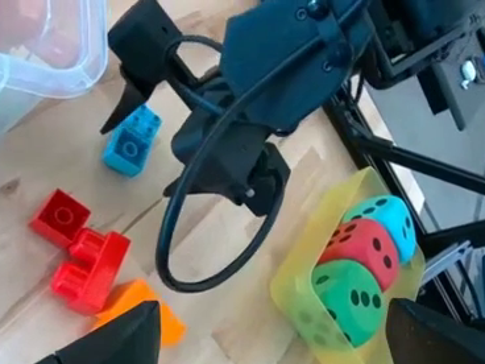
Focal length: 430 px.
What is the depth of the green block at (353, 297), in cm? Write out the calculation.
Real size ~ 9.3 cm
Opposite edges: (330, 263), (376, 332)
Size in the image = sqrt((376 - 330)**2 + (332 - 263)**2) = 83 px
Depth = focal length * real size / size in the image = 430 * 9.3 / 83 = 48.2 cm
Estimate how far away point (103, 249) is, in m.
0.331
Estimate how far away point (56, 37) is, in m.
0.246
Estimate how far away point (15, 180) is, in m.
0.326
